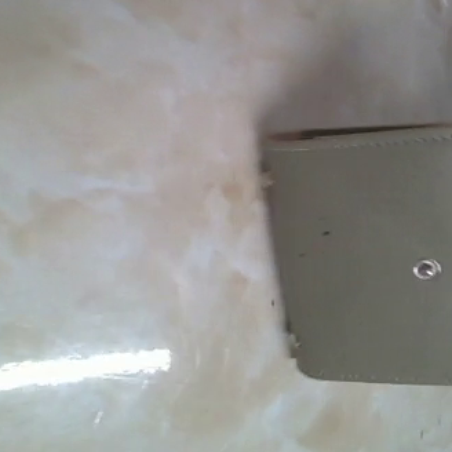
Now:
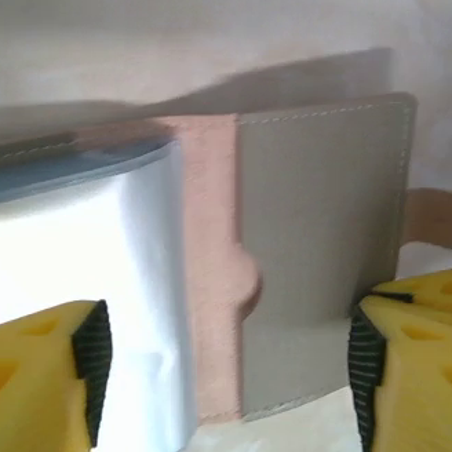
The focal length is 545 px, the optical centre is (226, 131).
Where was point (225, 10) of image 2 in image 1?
[354, 43]
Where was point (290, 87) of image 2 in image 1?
[378, 100]
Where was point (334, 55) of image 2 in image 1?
[402, 85]
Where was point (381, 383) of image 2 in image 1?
on the gripper
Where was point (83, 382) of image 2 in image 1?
on the gripper
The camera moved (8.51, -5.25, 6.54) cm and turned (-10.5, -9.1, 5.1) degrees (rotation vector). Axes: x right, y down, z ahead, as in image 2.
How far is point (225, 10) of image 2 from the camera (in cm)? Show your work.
Match in image 1: (354, 43)
Lens distortion: small
With the camera's turn undone = (354, 43) rotated by (10.5, 9.1, -5.1) degrees = (445, -88)
Disparity in x = 445 - 225 = 220 px
Pixels from centre = 445 - 226 = 219 px
Depth = (focal length * move right - pixels from centre * move ahead) / disparity = (545 * 8.51 - 219 * 6.54) / 220 = (4637.95 - 1432.26) / 220 = 3205.69 / 220 = 14.6 cm
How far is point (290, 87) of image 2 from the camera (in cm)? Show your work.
Match in image 1: (378, 100)
Lens distortion: small
With the camera's turn undone = (378, 100) rotated by (10.5, 9.1, -5.1) degrees = (475, -27)
Disparity in x = 475 - 290 = 185 px
Pixels from centre = 475 - 226 = 249 px
Depth = (focal length * move right - pixels from centre * move ahead) / disparity = (545 * 8.51 - 249 * 6.54) / 185 = (4637.95 - 1628.46) / 185 = 3009.49 / 185 = 16.3 cm
